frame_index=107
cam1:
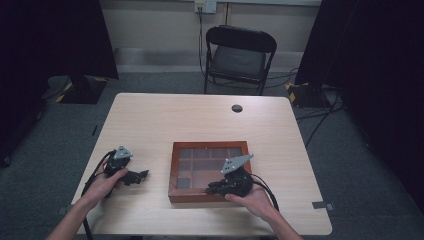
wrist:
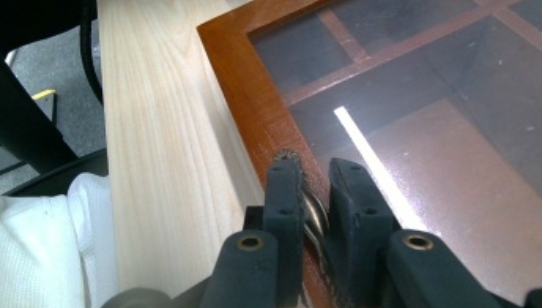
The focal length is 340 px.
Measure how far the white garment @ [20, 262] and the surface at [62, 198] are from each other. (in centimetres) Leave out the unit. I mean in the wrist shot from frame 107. 8.1
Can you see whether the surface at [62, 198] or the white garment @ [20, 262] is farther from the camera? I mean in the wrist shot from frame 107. surface at [62, 198]
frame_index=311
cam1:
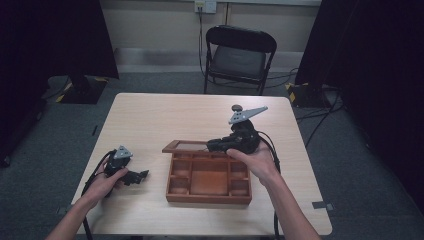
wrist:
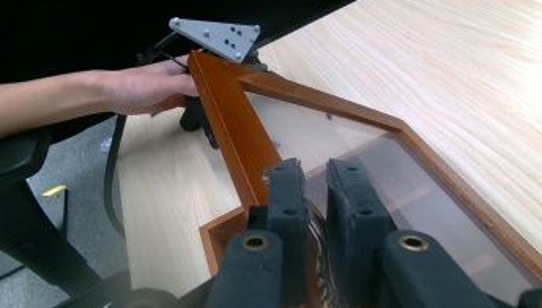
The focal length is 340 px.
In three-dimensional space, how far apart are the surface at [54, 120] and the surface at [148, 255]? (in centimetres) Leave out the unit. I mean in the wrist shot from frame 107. 140.6
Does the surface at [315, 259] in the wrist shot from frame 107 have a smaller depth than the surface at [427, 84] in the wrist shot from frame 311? Yes
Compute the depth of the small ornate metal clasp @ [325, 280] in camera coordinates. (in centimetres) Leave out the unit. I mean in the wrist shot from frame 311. 9.6
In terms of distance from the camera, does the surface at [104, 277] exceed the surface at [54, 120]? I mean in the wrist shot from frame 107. No
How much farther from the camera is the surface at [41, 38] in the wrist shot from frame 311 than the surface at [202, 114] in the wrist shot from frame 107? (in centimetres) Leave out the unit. 39.5
